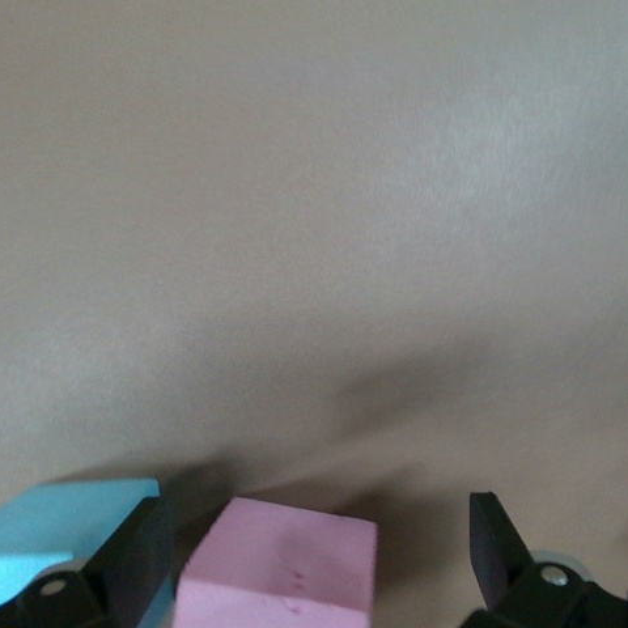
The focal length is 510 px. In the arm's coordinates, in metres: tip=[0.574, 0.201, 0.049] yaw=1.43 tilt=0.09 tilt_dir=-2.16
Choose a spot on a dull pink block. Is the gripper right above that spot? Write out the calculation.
Dull pink block: pixel (275, 569)
Going straight down, the gripper lands at: (339, 446)
Offset right in the picture ≈ -0.018 m
Offset up in the picture ≈ -0.029 m
Picture right, in the arm's axes = (cos(yaw), sin(yaw)) = (cos(1.43), sin(1.43)) = (0.140, 0.990)
Picture up, in the arm's axes = (-sin(yaw), cos(yaw)) = (-0.990, 0.140)
Move = offset right × picture right + offset up × picture up = -0.018 × (0.140, 0.990) + (-0.029) × (-0.990, 0.140) = (0.026, -0.022) m
Goal = tip + move = (0.574, 0.201) + (0.026, -0.022) = (0.600, 0.179) m
Distance to move = √(0.026² + (-0.022)²) = 0.034 m
Lined up (within 0.02 m)? 0.034 ≥ 0.02, so no
